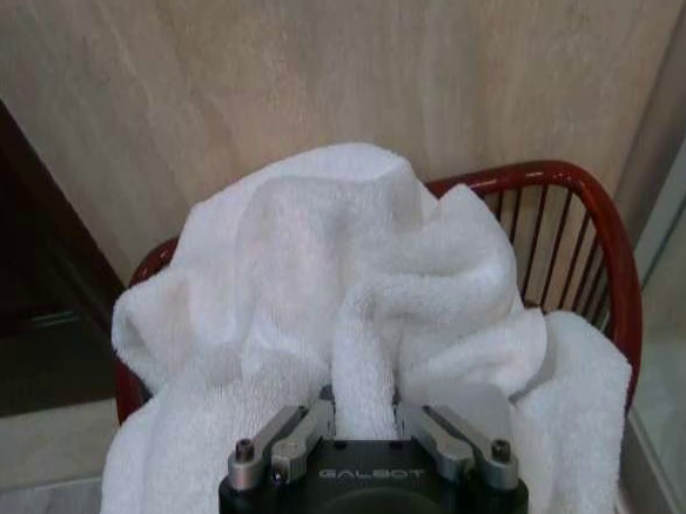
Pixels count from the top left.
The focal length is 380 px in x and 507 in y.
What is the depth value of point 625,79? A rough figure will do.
Around 29 centimeters
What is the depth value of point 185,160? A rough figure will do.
Around 31 centimeters
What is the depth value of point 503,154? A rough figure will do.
Around 32 centimeters
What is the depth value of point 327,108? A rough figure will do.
Around 29 centimeters
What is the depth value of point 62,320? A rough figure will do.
Around 57 centimeters
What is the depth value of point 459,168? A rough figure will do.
Around 33 centimeters
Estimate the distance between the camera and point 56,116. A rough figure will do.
Around 29 centimeters
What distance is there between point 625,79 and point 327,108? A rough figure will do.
Around 22 centimeters
